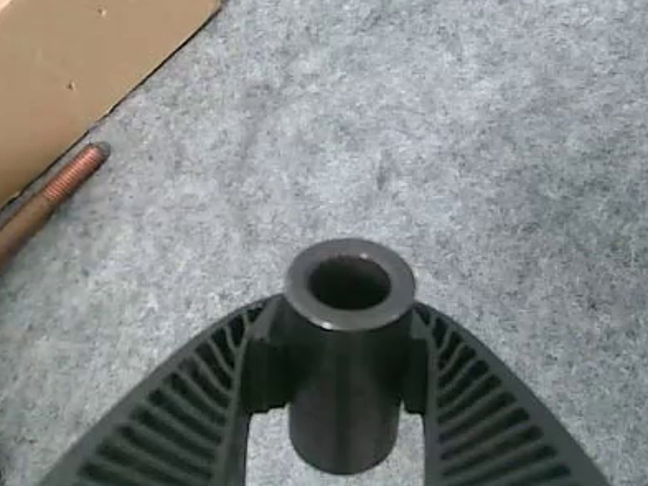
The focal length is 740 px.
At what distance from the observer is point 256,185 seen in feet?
0.92

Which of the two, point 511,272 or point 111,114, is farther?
point 111,114

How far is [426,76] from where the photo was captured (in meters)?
0.27

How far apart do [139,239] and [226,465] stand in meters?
0.21

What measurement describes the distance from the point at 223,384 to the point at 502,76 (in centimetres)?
17.9

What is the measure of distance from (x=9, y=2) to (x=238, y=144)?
3.58 inches

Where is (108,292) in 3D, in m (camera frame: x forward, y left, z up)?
(0.289, 0.080, -0.018)

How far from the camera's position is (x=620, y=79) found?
236mm

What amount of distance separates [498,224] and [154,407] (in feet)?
0.52

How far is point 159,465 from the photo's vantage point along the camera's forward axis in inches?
3.67

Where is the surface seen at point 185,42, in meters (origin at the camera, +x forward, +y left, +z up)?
(0.315, 0.058, 0.085)

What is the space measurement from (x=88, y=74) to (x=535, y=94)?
0.17m

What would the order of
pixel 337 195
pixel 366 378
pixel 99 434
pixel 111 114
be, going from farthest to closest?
1. pixel 111 114
2. pixel 337 195
3. pixel 366 378
4. pixel 99 434

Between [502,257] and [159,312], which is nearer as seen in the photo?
[502,257]

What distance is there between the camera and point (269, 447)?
0.24m

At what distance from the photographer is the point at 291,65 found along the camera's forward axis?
292mm

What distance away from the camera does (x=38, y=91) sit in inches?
11.59

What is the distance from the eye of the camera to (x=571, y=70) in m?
0.24

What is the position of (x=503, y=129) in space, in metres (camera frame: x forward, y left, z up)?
(0.247, -0.061, 0.039)

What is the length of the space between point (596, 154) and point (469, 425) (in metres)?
0.16

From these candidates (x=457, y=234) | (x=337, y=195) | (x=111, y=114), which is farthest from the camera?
(x=111, y=114)

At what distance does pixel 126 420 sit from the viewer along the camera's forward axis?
99 millimetres
